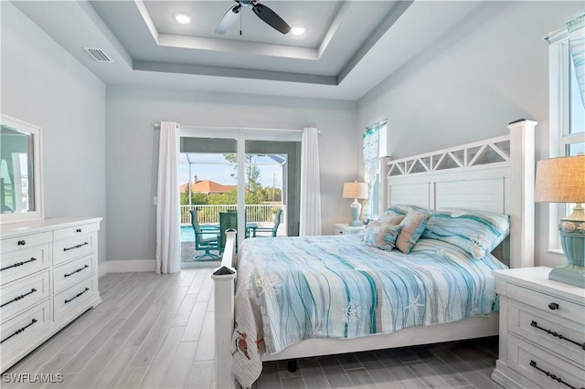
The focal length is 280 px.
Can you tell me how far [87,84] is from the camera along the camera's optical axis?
368cm

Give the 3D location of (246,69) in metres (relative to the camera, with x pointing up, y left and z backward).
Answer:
(1.80, 0.67, -3.98)

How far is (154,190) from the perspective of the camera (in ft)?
14.3

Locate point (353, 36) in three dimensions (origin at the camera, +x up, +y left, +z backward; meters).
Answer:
(1.84, -0.71, -3.21)

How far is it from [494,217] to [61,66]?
4599mm

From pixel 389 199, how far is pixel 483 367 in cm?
219

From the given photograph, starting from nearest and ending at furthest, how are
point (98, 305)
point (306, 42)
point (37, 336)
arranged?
point (37, 336) < point (98, 305) < point (306, 42)

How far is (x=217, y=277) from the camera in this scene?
143cm

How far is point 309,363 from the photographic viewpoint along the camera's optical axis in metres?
1.96

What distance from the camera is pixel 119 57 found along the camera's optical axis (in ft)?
11.0

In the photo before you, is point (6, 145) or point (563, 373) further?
point (6, 145)

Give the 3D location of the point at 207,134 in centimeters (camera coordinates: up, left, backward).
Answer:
(99, 141, -454)

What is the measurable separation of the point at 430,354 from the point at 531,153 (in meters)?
1.65

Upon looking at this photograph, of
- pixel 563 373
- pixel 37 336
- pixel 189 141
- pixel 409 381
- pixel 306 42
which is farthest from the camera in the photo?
pixel 189 141

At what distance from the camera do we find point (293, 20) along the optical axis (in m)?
3.14

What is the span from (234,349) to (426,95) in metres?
3.19

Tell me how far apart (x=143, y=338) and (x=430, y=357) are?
226cm

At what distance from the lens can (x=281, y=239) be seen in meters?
3.08

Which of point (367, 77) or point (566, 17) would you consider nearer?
point (566, 17)

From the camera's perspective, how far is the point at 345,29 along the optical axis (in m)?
3.06

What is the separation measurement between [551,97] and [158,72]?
13.8 feet

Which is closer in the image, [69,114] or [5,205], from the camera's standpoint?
[5,205]

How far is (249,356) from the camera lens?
1.50 meters
